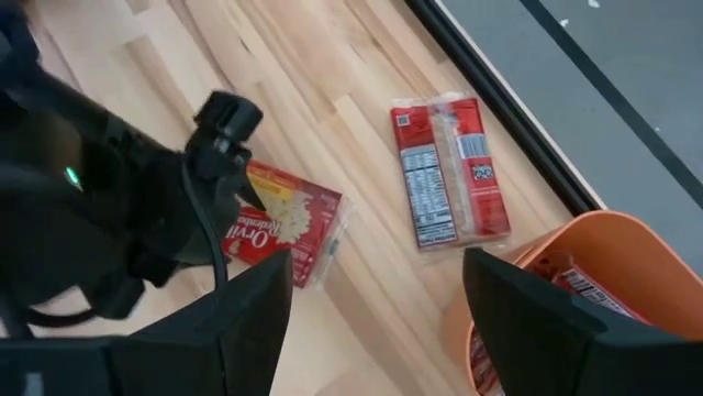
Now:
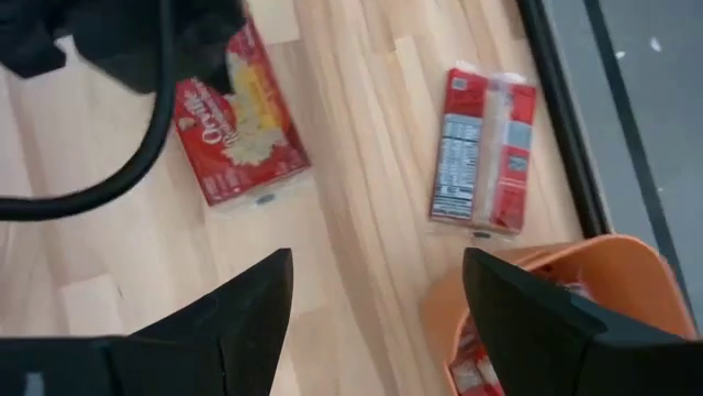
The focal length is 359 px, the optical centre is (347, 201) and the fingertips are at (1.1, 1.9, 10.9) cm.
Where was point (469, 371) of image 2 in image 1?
[499, 393]
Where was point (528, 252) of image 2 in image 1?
[518, 254]
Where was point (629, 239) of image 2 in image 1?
[601, 213]
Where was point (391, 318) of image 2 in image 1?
[419, 362]
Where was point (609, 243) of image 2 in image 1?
[583, 223]
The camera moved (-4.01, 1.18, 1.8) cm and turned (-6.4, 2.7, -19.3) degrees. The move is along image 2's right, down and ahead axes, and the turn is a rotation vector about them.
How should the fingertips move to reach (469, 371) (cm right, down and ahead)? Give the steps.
In image 1: (499, 393)
Lens distortion: small
Without the rotation = (499, 393) rotated by (6.4, -2.7, 19.3) degrees = (412, 376)
Parallax in x = 412 - 469 = -57 px
Pixels from centre = 412 - 347 = 65 px
Depth = (focal length × move right - pixels from centre × move ahead) / parallax = (359 × (-4.01) - 65 × 1.8) / (-57) = (-1439.59 - 117) / (-57) = -1556.59 / (-57) = 27.3 cm
Right of the camera ≈ 9.4 cm
Down from the camera ≈ 13.1 cm
Offset = (right, down, depth) - fingertips = (9.4, 13.1, 27.3) - (1.1, 1.9, 10.9) = (8.3, 11.2, 16.4) cm
Between the fingers? no
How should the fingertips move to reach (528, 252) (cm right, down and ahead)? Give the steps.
In image 1: (518, 254)
Lens distortion: small
Without the rotation = (518, 254) rotated by (6.4, -2.7, 19.3) degrees = (476, 262)
Parallax in x = 476 - 528 = -52 px
Pixels from centre = 476 - 347 = 129 px
Depth = (focal length × move right - pixels from centre × move ahead) / parallax = (359 × (-4.01) - 129 × 1.8) / (-52) = (-1439.59 - 232.2) / (-52) = -1671.79 / (-52) = 32.1 cm
Right of the camera = (x - centre x) × depth / focal length = (528 - 347) × 32.1 / 359 = 16.2 cm
Down from the camera = (y - centre y) × depth / focal length = (252 - 201) × 32.1 / 359 = 4.6 cm
Offset = (right, down, depth) - fingertips = (16.2, 4.6, 32.1) - (1.1, 1.9, 10.9) = (15.1, 2.7, 21.2) cm
Between the fingers? no
